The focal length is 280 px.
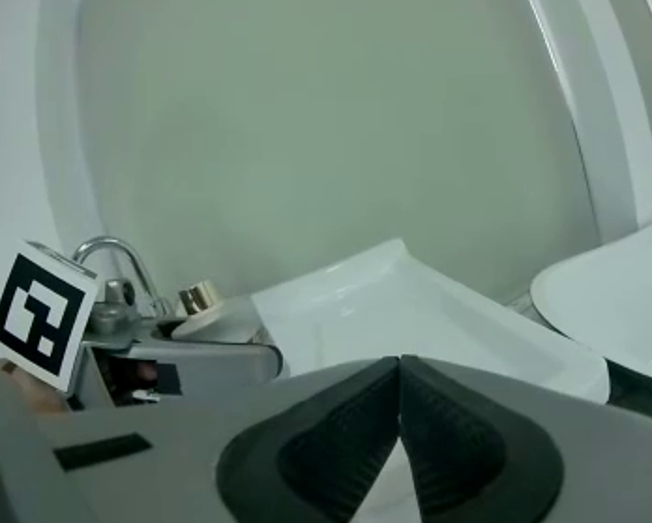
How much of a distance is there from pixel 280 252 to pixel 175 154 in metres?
0.381

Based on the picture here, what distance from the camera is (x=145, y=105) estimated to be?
681mm

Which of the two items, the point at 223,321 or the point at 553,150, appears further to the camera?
the point at 553,150

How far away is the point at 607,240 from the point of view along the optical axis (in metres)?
0.736

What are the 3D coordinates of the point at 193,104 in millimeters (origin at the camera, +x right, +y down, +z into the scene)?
(-370, -399, 681)

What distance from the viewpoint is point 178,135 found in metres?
0.698

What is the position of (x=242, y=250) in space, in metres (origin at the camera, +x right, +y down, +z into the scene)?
(-0.218, -0.027, 0.757)

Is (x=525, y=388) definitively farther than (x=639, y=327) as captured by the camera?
No

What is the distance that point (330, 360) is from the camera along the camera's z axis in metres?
0.372

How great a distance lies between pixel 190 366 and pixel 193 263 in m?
0.660

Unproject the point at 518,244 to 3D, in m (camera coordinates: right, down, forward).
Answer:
(0.606, -0.039, 0.765)

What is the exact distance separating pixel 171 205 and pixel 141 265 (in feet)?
0.803

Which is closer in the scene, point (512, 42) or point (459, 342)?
point (459, 342)

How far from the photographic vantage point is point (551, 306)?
0.449m

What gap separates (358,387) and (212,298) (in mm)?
160

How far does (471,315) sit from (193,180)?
71.9 centimetres

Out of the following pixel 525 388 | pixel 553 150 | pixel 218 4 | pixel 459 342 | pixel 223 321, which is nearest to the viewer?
pixel 525 388

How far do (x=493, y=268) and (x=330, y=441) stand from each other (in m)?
0.872

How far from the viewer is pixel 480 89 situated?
666mm

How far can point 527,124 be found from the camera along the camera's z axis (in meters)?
0.687

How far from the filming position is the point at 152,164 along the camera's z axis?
2.341ft

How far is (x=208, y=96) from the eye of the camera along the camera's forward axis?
67.7cm

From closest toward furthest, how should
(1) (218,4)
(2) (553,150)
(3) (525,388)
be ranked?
1. (3) (525,388)
2. (1) (218,4)
3. (2) (553,150)
